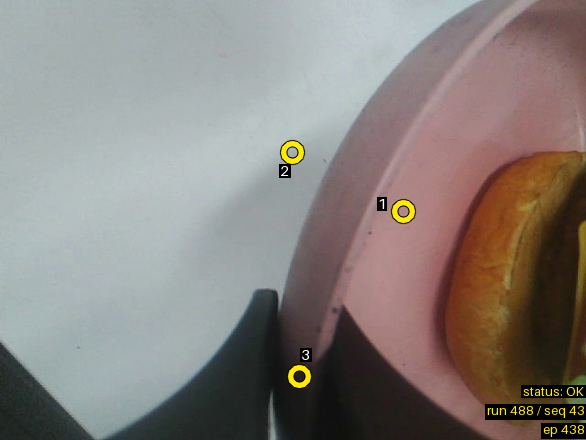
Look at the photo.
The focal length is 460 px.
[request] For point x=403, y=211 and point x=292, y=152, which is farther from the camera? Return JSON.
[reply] {"answer": "point x=292, y=152"}
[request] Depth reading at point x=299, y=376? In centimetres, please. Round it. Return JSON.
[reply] {"answer_cm": 9}
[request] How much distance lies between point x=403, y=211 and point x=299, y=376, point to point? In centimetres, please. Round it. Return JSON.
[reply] {"answer_cm": 6}
